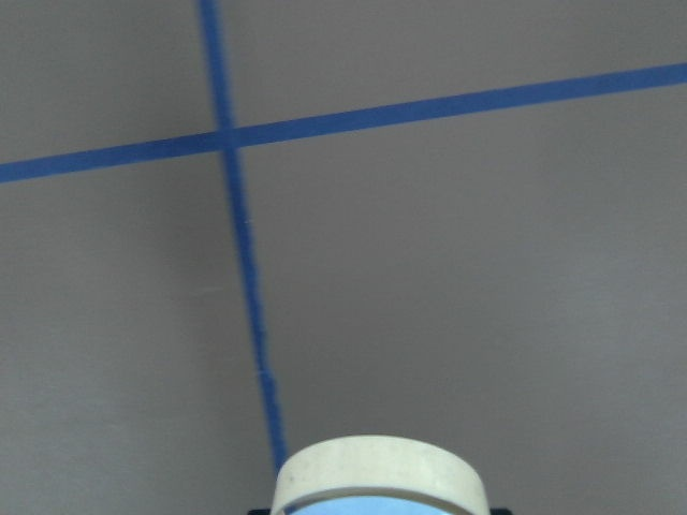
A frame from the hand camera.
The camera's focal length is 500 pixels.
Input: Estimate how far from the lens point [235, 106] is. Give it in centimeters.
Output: It's 26.3 cm away.
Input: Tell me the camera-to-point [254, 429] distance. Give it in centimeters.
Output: Its depth is about 30.9 cm.
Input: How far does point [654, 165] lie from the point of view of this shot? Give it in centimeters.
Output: The depth is 27.1 cm.
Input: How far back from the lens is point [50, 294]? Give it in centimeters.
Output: About 28.8 cm from the camera.
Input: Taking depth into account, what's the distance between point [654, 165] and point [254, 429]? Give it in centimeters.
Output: Looks like 27.6 cm.
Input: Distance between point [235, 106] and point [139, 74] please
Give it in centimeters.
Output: Looks like 5.2 cm.
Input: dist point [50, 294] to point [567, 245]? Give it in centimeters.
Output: That's roughly 29.7 cm.
